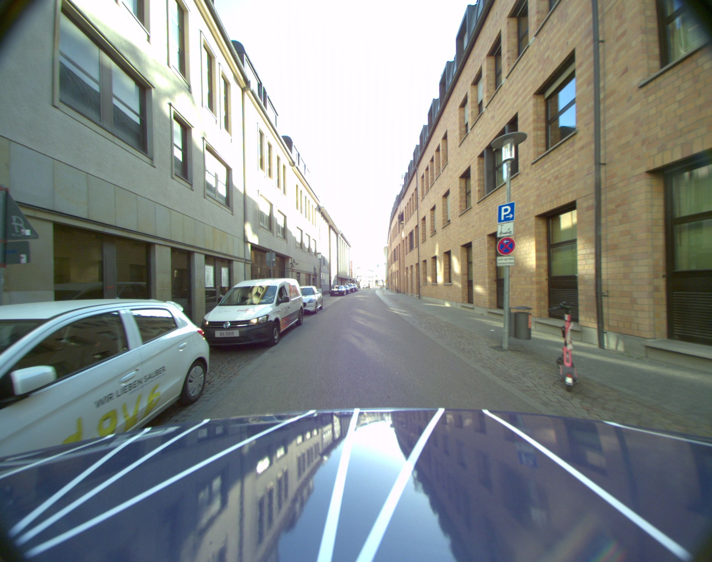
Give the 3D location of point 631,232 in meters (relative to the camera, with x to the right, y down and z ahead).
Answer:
(5.37, -1.00, 4.91)

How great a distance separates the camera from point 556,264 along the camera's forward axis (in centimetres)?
758

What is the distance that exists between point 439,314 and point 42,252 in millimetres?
13532

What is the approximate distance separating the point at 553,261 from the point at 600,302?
2568 mm

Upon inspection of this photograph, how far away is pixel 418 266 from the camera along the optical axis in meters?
25.6

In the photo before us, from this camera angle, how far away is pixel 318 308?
1398 cm

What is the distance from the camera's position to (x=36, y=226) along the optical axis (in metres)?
4.37

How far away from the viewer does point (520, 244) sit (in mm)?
8357

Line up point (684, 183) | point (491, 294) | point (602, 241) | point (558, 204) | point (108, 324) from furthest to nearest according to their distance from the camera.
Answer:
point (491, 294)
point (558, 204)
point (602, 241)
point (684, 183)
point (108, 324)

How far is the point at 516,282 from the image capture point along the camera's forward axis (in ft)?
28.4

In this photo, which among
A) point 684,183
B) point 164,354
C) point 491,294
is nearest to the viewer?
point 164,354

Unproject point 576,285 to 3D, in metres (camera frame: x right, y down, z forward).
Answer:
(5.69, 0.05, 6.49)

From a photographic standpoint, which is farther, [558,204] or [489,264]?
[489,264]

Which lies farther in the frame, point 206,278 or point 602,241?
point 206,278

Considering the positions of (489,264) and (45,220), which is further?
(489,264)

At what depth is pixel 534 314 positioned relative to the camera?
304 inches

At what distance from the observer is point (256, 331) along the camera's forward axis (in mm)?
5959

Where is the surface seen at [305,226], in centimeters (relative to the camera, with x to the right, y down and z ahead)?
(-543, -593, 2596)

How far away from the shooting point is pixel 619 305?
5.16 metres

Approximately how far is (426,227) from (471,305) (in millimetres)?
11072

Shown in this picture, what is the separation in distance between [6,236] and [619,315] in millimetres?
10642

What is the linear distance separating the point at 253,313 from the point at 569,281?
8449 millimetres

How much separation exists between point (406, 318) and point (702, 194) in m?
9.07
